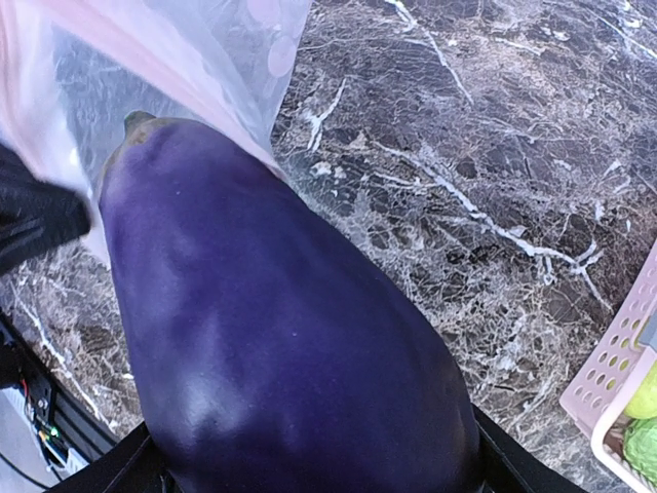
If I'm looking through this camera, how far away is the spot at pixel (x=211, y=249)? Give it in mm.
63 mm
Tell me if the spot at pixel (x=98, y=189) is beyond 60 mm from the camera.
yes
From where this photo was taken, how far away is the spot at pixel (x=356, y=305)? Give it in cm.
6.3 cm
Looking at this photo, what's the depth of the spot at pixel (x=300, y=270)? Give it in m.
0.064 m
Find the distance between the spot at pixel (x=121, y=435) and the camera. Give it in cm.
29.9 cm
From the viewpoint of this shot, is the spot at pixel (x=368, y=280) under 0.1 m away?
yes
